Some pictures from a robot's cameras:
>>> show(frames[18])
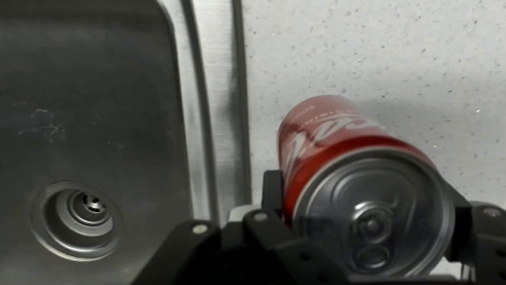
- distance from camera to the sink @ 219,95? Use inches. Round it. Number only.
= 12
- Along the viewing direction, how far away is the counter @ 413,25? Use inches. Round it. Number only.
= 11
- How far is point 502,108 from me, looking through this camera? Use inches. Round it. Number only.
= 12
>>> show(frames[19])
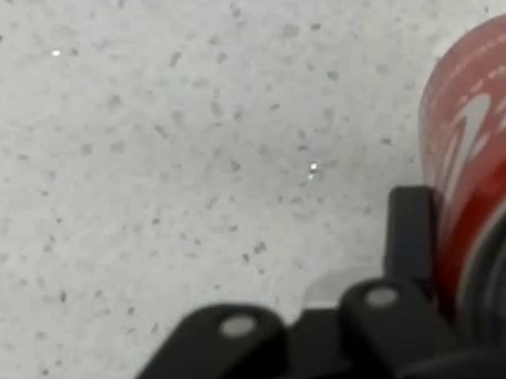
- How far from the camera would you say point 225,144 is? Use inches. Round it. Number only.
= 9
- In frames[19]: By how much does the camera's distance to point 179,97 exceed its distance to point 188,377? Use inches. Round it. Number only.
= 5
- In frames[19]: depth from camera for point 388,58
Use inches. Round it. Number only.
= 9
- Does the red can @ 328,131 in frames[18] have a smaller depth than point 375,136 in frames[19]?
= yes
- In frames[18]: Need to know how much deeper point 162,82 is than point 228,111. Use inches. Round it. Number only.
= 4
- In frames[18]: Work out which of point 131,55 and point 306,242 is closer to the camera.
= point 306,242
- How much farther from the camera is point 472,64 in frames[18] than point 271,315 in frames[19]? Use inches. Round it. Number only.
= 6
